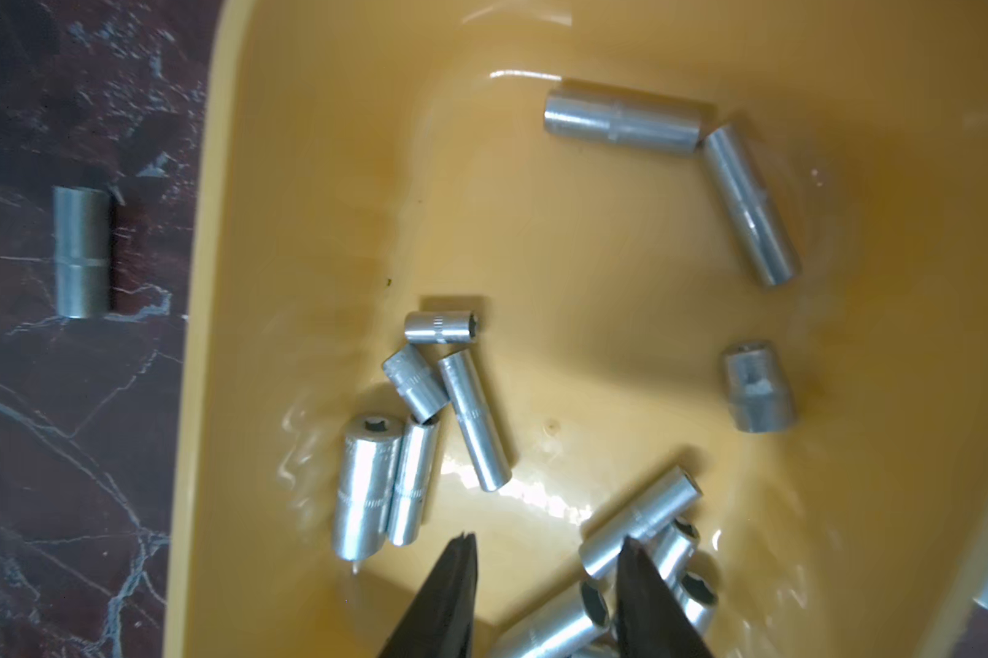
Considering only the image, should the long socket located at (642,522) be slid left or right to align with the gripper?
left
Does a forward move of 0.02 m take the gripper's fingertips past the long socket located at (642,522)?
No.
The lone stubby socket located at (758,384) must be brought in line with the gripper. Does it move left or right in the image?
left
With respect to the picture, does the long socket located at (642,522) head down or up to reach the lone stubby socket located at (758,384)?
up
